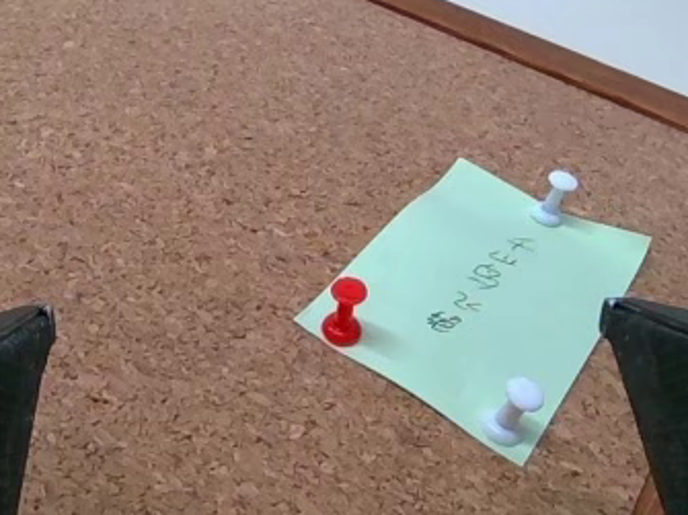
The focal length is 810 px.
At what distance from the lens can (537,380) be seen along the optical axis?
0.541 ft

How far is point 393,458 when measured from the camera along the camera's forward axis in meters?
0.14

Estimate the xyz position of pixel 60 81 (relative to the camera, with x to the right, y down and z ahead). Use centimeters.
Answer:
(-7.6, -4.7, 20.9)

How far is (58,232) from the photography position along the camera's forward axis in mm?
167

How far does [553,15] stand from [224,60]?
0.15m

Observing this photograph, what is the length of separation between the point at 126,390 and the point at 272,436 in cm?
2.7

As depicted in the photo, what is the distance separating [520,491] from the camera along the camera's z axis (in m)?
0.14

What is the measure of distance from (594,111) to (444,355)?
12.2cm

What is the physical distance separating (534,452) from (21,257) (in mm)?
107

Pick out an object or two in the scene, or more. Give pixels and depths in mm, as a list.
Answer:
- red pushpin (341, 310): 157 mm
- green note (477, 302): 178 mm

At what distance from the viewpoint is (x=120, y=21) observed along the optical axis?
0.24 metres

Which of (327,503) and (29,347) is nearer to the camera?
(29,347)

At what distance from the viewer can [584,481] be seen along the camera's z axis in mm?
150

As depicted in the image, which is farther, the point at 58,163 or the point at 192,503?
the point at 58,163

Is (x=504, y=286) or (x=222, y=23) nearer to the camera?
(x=504, y=286)

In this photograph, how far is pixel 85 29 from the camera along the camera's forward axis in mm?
232

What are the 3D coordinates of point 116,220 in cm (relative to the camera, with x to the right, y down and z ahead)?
(-5.0, -0.8, 17.4)

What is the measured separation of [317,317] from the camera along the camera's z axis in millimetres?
165
